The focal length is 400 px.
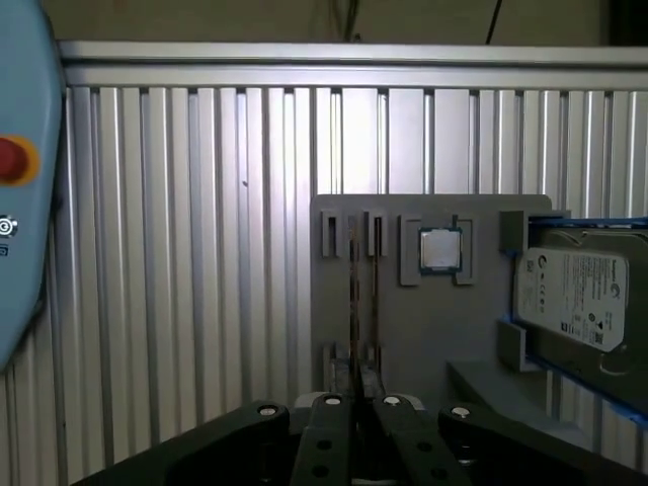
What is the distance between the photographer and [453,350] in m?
0.341

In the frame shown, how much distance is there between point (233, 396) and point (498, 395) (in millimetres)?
212

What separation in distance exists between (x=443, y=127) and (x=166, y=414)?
34.1 cm

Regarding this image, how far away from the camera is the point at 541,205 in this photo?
338mm

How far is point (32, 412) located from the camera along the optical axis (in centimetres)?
33.7

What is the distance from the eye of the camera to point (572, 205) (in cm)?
34.7

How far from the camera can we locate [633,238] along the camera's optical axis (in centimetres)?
21.5

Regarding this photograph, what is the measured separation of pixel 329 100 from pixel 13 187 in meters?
0.251

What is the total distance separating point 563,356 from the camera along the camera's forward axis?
0.896 ft

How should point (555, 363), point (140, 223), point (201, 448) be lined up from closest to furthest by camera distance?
point (201, 448)
point (555, 363)
point (140, 223)

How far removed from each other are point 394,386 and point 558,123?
0.876 ft

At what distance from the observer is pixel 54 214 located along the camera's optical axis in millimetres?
328

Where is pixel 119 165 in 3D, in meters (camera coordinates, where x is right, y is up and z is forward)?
(-0.170, 0.068, 0.329)

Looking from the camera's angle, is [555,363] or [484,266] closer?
[555,363]

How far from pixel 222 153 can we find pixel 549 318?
283 millimetres

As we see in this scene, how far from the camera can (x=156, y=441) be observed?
0.341 meters

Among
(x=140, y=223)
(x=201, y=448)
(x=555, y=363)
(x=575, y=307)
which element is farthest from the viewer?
(x=140, y=223)

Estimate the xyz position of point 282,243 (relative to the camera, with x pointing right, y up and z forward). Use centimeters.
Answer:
(-3.5, 0.4, 33.8)

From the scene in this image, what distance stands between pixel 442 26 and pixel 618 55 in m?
0.748

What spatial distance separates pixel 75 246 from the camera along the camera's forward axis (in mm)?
330

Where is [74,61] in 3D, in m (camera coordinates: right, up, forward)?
(-0.205, 0.152, 0.323)

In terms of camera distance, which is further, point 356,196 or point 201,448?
point 356,196
